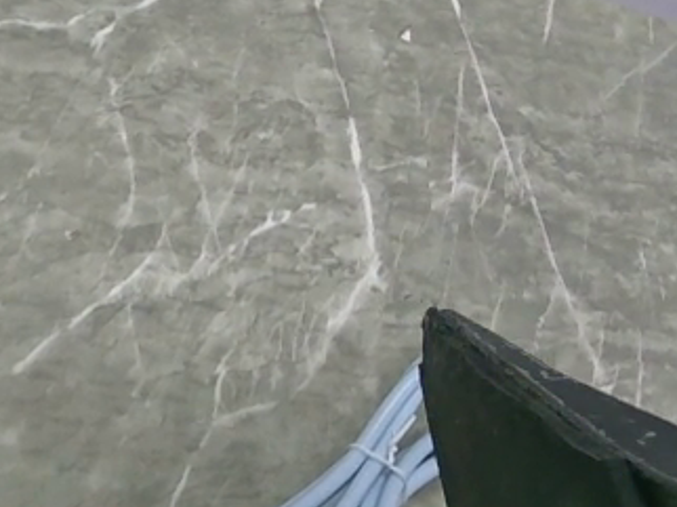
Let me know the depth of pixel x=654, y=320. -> About 47.7 centimetres from the camera.
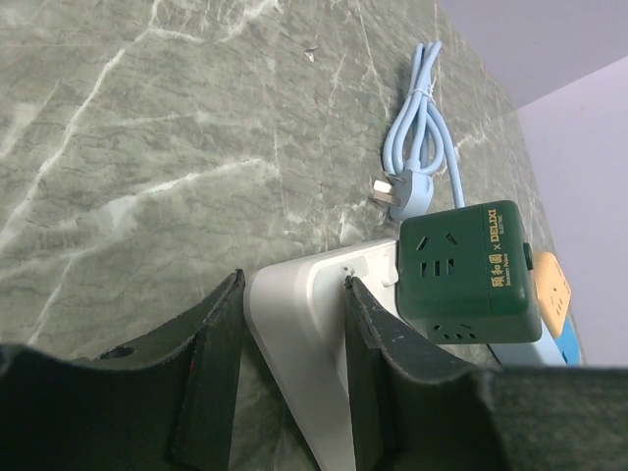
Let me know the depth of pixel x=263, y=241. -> About 18.9 centimetres from the camera.
